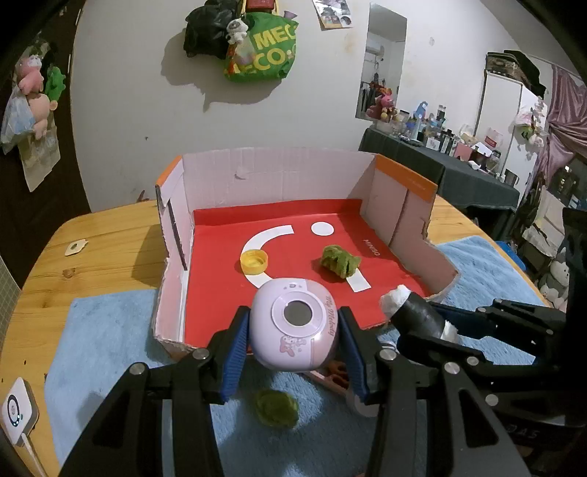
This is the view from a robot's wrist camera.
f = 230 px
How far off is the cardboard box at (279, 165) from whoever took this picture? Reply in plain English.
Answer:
Roughly 284 millimeters from the viewpoint.
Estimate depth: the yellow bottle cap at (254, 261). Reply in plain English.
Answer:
That's 248 millimeters.
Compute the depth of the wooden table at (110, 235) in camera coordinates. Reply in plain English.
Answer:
284 millimeters, roughly.
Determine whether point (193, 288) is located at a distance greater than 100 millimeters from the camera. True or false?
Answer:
True
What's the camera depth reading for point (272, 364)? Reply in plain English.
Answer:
Maybe 93 millimeters.
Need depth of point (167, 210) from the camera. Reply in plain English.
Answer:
188 millimeters or so.
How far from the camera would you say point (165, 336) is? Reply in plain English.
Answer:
That's 135 millimeters.
